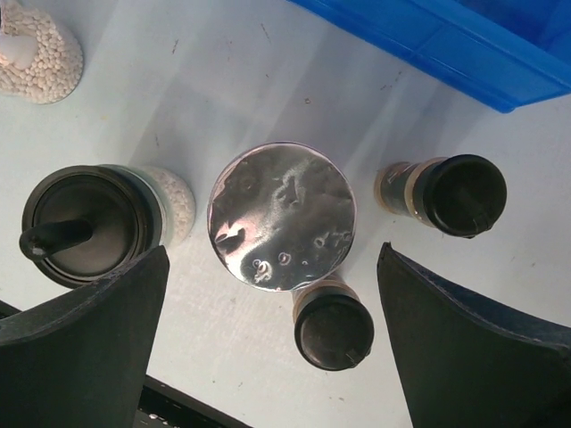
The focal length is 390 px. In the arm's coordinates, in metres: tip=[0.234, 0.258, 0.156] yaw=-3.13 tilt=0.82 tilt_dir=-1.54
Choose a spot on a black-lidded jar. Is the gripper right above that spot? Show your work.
Black-lidded jar: at (446, 191)
Spot straight below the gripper: (271, 257)
Offset right in the image ≈ 0.084 m
Offset up in the image ≈ 0.025 m
Image right, in the arm's axes = (cos(yaw), sin(yaw)) = (cos(-3.13), sin(-3.13)) = (-1.000, -0.012)
Image up, in the arm's axes = (-sin(yaw), cos(yaw)) = (0.012, -1.000)
Move = offset right × image right + offset up × image up = 0.084 × (-1.000, -0.012) + 0.025 × (0.012, -1.000) = (-0.084, -0.026) m
Goal = tip + move = (0.234, 0.258) + (-0.084, -0.026) = (0.150, 0.232) m
Distance to move = √((-0.084)² + (-0.026)²) = 0.088 m
Lined up (within 0.02 m)? 0.088 ≥ 0.02, so no
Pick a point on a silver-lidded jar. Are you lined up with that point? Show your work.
Silver-lidded jar: at (281, 211)
Spot straight below the gripper: (271, 257)
Offset right in the image ≈ 0.004 m
Offset up in the image ≈ 0.018 m
Image right, in the arm's axes = (cos(yaw), sin(yaw)) = (cos(-3.13), sin(-3.13)) = (-1.000, -0.012)
Image up, in the arm's axes = (-sin(yaw), cos(yaw)) = (0.012, -1.000)
Move = offset right × image right + offset up × image up = 0.004 × (-1.000, -0.012) + 0.018 × (0.012, -1.000) = (-0.004, -0.018) m
Goal = tip + move = (0.234, 0.258) + (-0.004, -0.018) = (0.230, 0.240) m
Distance to move = √((-0.004)² + (-0.018)²) = 0.018 m
Lined up (within 0.02 m)? 0.018 < 0.02, so yes
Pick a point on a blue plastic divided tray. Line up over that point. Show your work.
Blue plastic divided tray: at (520, 53)
Spot straight below the gripper: (271, 257)
Offset right in the image ≈ 0.129 m
Offset up in the image ≈ 0.098 m
Image right, in the arm's axes = (cos(yaw), sin(yaw)) = (cos(-3.13), sin(-3.13)) = (-1.000, -0.012)
Image up, in the arm's axes = (-sin(yaw), cos(yaw)) = (0.012, -1.000)
Move = offset right × image right + offset up × image up = 0.129 × (-1.000, -0.012) + 0.098 × (0.012, -1.000) = (-0.128, -0.100) m
Goal = tip + move = (0.234, 0.258) + (-0.128, -0.100) = (0.106, 0.158) m
Distance to move = √((-0.128)² + (-0.100)²) = 0.162 m
Lined up to begin with (within 0.02 m)? 0.162 ≥ 0.02, so no
